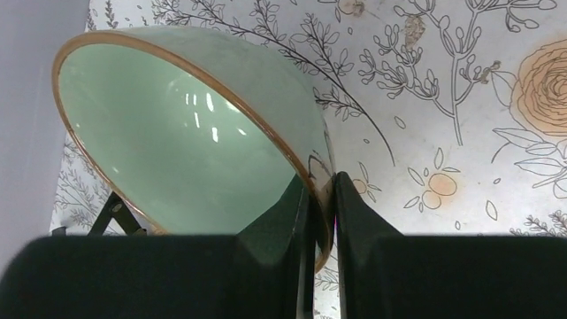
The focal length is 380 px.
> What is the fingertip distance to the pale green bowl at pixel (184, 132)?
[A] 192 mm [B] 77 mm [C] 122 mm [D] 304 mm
B
